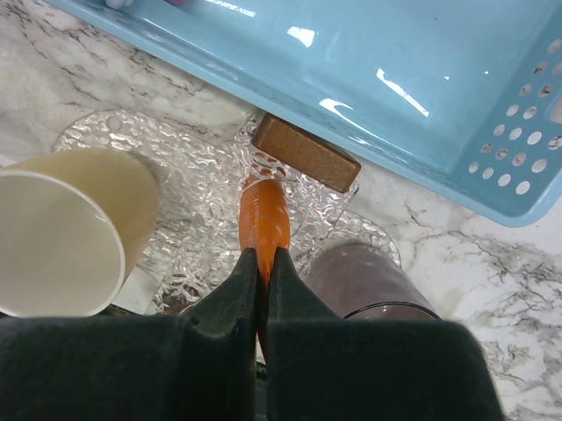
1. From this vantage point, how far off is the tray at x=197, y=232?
About 27.5 cm.
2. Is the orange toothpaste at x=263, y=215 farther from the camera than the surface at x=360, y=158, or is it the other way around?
The surface at x=360, y=158.
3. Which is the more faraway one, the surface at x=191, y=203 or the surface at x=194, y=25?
The surface at x=191, y=203.
